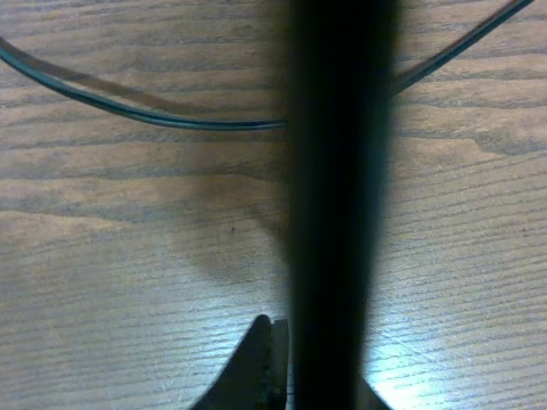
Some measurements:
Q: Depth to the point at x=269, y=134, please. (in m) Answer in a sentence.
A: The camera is separated from the point at x=269, y=134 by 0.169 m.
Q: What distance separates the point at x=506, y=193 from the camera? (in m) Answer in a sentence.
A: Seen from the camera, the point at x=506, y=193 lies at a depth of 0.166 m.
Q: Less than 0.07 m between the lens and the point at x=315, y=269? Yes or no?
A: no
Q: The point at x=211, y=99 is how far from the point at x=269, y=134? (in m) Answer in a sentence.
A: The distance of the point at x=269, y=134 from the point at x=211, y=99 is about 0.031 m.
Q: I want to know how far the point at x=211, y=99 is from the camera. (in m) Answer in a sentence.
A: The point at x=211, y=99 lies at roughly 0.171 m from the camera.
